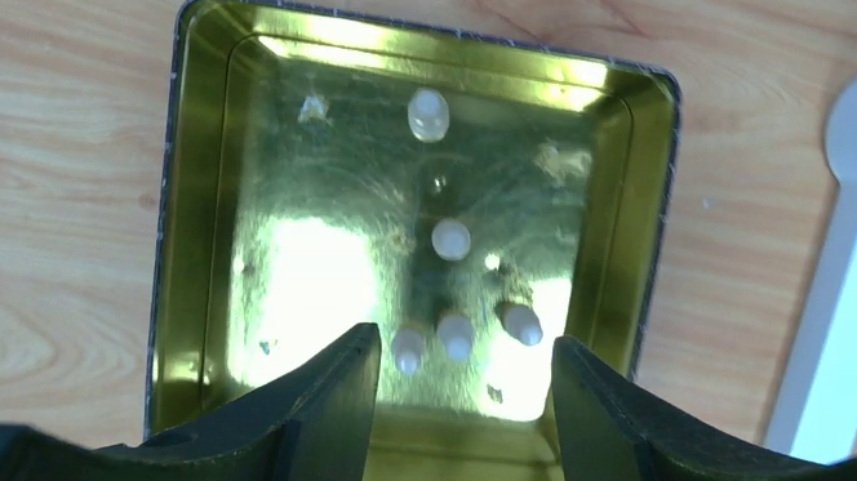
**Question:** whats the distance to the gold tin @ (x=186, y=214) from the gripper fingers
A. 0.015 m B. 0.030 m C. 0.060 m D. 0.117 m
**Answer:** D.

